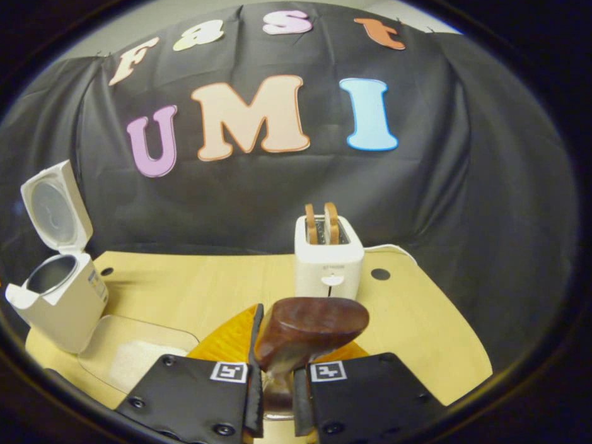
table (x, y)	(202, 284)
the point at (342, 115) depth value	544 millimeters
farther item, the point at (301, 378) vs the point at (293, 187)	The point at (293, 187)
